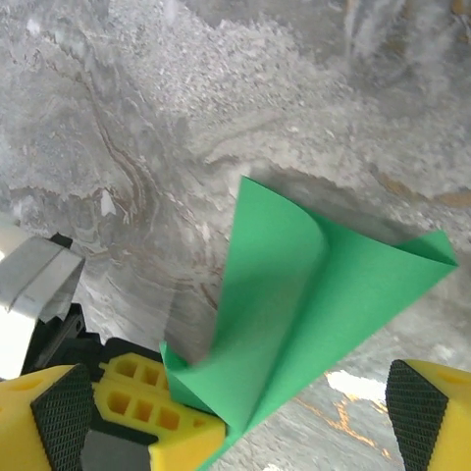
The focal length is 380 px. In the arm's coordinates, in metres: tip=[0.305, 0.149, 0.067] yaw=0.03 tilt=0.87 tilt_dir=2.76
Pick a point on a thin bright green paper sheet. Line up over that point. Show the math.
Thin bright green paper sheet: pixel (310, 287)
Where the gripper would land: (351, 327)
Offset right in the image ≈ -0.019 m
Offset up in the image ≈ 0.010 m
Image right, in the arm's axes = (cos(yaw), sin(yaw)) = (cos(0.03), sin(0.03)) = (1.000, 0.030)
Image up, in the arm's axes = (-sin(yaw), cos(yaw)) = (-0.030, 1.000)
Move = offset right × image right + offset up × image up = -0.019 × (1.000, 0.030) + 0.010 × (-0.030, 1.000) = (-0.019, 0.009) m
Goal = tip + move = (0.305, 0.149) + (-0.019, 0.009) = (0.286, 0.158) m
Distance to move = √((-0.019)² + 0.009²) = 0.021 m
Lined up before the move (within 0.02 m)? 0.021 ≥ 0.02, so no
